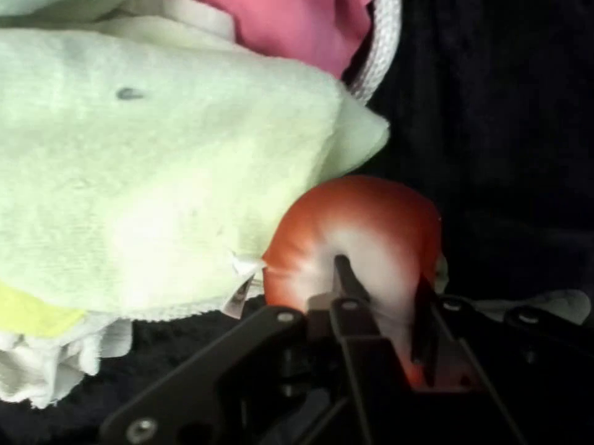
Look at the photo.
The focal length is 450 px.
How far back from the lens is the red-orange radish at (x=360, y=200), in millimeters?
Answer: 156 mm
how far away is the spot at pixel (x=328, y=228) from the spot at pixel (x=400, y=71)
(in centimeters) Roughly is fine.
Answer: 14 cm
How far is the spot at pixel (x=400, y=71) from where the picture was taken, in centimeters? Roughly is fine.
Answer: 26 cm
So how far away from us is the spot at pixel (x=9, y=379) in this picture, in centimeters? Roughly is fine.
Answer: 35 cm
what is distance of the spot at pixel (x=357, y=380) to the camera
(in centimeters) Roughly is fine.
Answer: 9 cm
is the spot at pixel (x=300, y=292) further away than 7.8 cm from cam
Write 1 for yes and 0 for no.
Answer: 1
